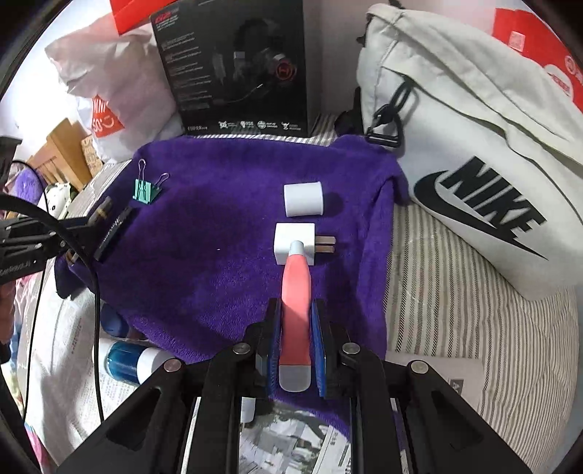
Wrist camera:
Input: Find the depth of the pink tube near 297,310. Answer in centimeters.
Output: Around 11.5cm.
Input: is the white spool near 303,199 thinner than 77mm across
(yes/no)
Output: Yes.
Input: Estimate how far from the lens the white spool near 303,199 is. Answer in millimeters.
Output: Around 181mm.
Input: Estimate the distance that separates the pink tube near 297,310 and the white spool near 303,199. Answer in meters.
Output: Around 0.098m.
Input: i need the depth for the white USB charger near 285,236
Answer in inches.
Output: Around 6.3in.
